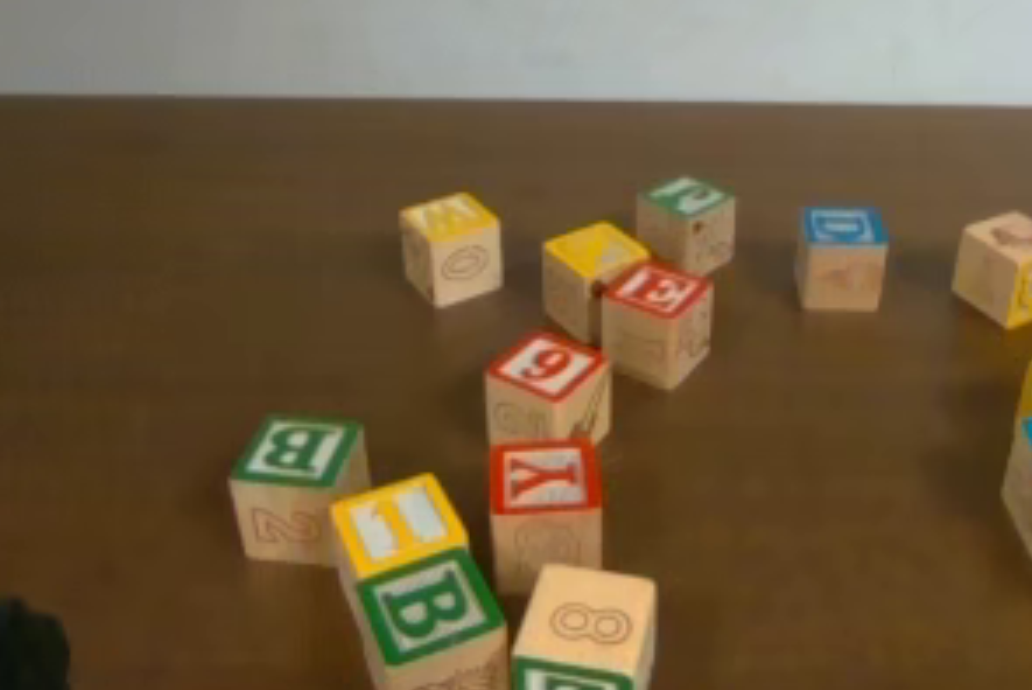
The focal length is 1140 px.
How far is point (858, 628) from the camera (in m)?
0.31
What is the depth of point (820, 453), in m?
0.38
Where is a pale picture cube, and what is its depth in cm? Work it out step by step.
Location: (299, 471)
Opposite edges: (297, 418), (297, 562)
Size in pixels = 562 − 418 = 144 px
Physical size ≈ 4.1 cm
Distance = focal length × physical size ÷ size in pixels = 1140 × 4.1 ÷ 144 = 32.5 cm
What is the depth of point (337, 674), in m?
0.30
